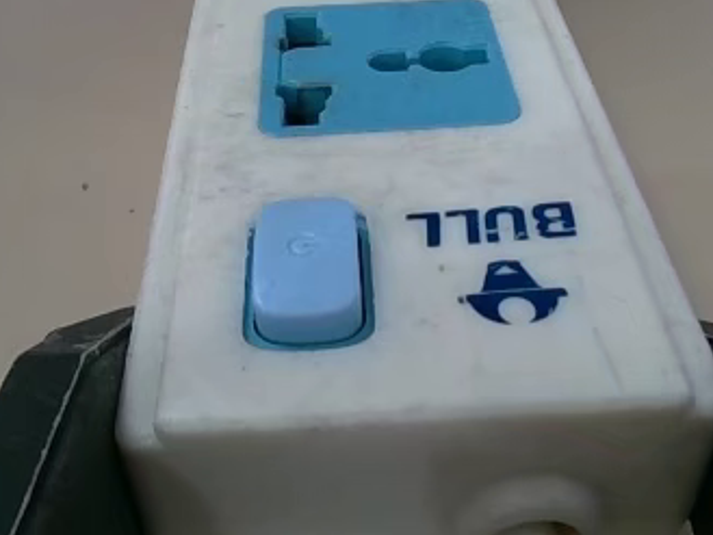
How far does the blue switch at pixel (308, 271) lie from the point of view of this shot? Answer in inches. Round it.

around 3 inches

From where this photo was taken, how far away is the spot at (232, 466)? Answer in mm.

around 76 millimetres

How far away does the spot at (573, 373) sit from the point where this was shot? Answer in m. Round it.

around 0.08 metres

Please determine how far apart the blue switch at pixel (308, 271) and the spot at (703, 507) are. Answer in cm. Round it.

around 5 centimetres

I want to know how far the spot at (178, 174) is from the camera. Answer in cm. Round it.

around 10 centimetres

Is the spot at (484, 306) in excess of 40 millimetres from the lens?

yes

